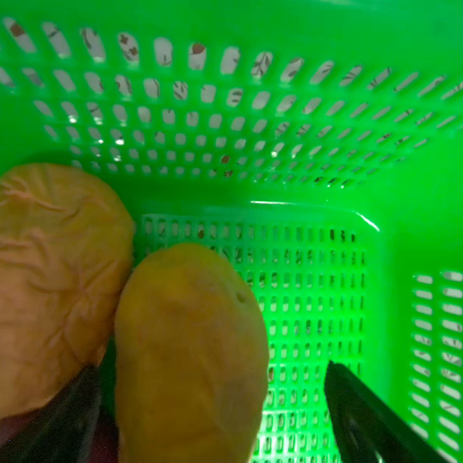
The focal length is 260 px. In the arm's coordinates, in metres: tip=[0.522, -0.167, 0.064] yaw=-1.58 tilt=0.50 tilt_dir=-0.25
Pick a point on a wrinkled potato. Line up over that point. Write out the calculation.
Wrinkled potato: pixel (25, 287)
Going straight down, the gripper lands at: (199, 334)
Gap right in the image ≈ -0.061 m
Gap up in the image ≈ 0.033 m
Image right, in the arm's axes = (cos(yaw), sin(yaw)) = (cos(-1.58), sin(-1.58)) = (-0.009, -1.000)
Image up, in the arm's axes = (-sin(yaw), cos(yaw)) = (1.000, -0.009)
Move = gap right * image right + gap up * image up = -0.061 * (-0.009, -1.000) + 0.033 * (1.000, -0.009) = (0.034, 0.061) m
Target = tip + move = (0.522, -0.167) + (0.034, 0.061) = (0.556, -0.106) m
Length of the move = sqrt(0.034^2 + 0.061^2) = 0.070 m
Already lined up (within 0.02 m)? 0.070 >= 0.02, so no
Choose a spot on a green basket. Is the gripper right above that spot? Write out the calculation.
Green basket: pixel (242, 119)
Going straight down, the gripper lands at: (199, 334)
Gap right in the image ≈ 0.013 m
Gap up in the image ≈ 0.088 m
Image right, in the arm's axes = (cos(yaw), sin(yaw)) = (cos(-1.58), sin(-1.58)) = (-0.009, -1.000)
Image up, in the arm's axes = (-sin(yaw), cos(yaw)) = (1.000, -0.009)
Move = gap right * image right + gap up * image up = 0.013 * (-0.009, -1.000) + 0.088 * (1.000, -0.009) = (0.088, -0.014) m
Target = tip + move = (0.522, -0.167) + (0.088, -0.014) = (0.610, -0.181) m
Length of the move = sqrt(0.088^2 + (-0.014)^2) = 0.089 m
Lined up (within 0.02 m)? 0.089 >= 0.02, so no
